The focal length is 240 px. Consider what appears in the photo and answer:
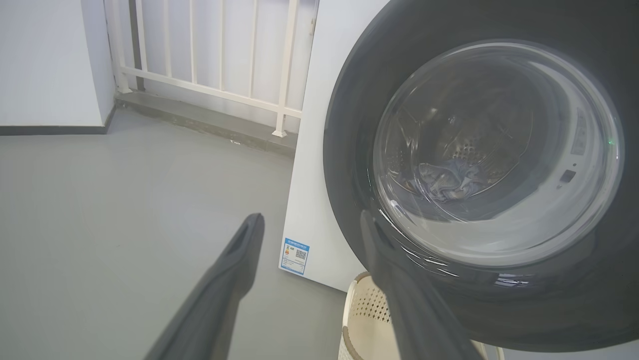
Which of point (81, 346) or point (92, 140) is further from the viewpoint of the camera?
point (92, 140)

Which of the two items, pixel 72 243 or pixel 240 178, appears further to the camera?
pixel 240 178

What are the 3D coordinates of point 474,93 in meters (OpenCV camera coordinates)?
(0.264, -0.172, 0.413)

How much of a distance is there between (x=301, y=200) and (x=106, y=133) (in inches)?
51.86

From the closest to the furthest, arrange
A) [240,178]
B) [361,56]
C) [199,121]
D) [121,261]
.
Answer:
1. [361,56]
2. [121,261]
3. [240,178]
4. [199,121]

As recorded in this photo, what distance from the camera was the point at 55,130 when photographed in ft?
3.77

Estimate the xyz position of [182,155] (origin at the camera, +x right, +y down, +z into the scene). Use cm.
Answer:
(-67.5, -17.9, 116.2)

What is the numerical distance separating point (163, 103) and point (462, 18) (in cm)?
165.6

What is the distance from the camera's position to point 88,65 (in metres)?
1.09

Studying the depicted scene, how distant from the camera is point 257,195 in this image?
1.00m

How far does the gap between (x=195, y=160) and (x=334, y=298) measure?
0.91 meters

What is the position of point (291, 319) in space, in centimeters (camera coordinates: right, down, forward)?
(-7.2, 30.4, 57.6)

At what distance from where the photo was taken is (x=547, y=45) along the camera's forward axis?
314 millimetres

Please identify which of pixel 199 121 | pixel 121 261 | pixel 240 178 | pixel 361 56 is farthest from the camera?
pixel 199 121

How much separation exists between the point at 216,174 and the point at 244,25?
0.75 m

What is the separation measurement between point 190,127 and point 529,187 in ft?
5.16

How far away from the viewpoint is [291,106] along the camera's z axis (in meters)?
1.32

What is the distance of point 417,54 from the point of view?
1.211 ft

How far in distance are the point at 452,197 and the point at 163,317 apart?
0.69m

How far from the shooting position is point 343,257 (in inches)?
23.59

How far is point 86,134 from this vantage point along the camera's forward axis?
3.850ft

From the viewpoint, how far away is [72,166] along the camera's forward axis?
0.92 meters

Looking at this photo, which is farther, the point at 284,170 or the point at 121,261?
the point at 284,170
